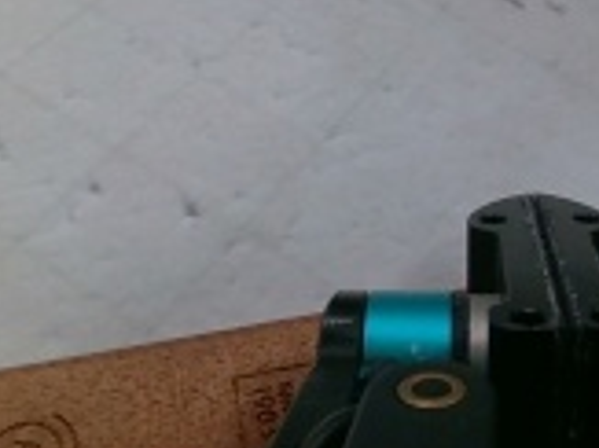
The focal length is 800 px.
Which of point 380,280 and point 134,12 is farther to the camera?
point 134,12

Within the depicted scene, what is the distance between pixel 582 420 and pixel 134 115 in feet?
0.290

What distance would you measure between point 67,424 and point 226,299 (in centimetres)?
3.2

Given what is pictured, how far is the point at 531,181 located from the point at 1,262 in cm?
8.0

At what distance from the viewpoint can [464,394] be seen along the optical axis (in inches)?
2.60

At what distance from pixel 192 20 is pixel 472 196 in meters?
0.058

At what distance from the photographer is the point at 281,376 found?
9.3 centimetres

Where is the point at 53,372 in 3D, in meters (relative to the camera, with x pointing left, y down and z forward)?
(0.030, 0.019, 0.108)

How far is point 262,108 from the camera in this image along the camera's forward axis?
0.134 meters

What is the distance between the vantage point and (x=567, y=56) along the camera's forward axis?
0.463 ft

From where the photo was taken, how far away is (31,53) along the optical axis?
0.140m

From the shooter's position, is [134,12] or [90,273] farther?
[134,12]

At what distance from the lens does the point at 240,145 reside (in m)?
0.131

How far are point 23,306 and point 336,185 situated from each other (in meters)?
0.047

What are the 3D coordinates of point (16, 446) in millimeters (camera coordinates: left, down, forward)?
(29, 23, 90)

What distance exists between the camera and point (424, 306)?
0.080 m

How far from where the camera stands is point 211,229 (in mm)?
123

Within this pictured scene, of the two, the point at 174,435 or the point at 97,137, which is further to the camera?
the point at 97,137

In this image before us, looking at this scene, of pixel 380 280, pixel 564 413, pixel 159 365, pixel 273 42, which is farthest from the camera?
pixel 273 42

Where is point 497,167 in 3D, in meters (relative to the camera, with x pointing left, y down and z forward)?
(-0.033, -0.009, 0.129)

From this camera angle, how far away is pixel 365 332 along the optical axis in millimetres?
79

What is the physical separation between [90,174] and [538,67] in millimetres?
77

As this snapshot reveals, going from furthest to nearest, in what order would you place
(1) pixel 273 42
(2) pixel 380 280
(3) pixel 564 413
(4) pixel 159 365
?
1. (1) pixel 273 42
2. (2) pixel 380 280
3. (4) pixel 159 365
4. (3) pixel 564 413
